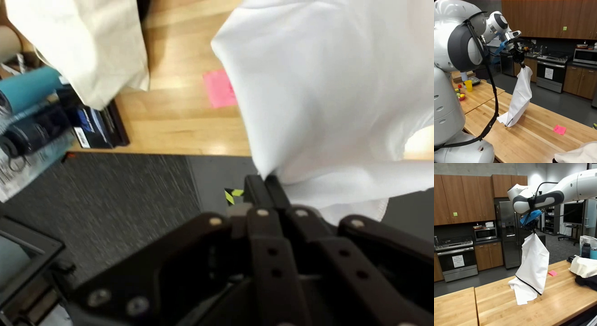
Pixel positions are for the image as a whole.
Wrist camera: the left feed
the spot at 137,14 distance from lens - 61.0 centimetres
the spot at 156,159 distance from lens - 208.3 centimetres
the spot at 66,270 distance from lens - 356.1 centimetres
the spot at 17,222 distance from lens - 353.0 centimetres
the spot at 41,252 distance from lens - 321.5 centimetres
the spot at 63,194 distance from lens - 278.1 centimetres
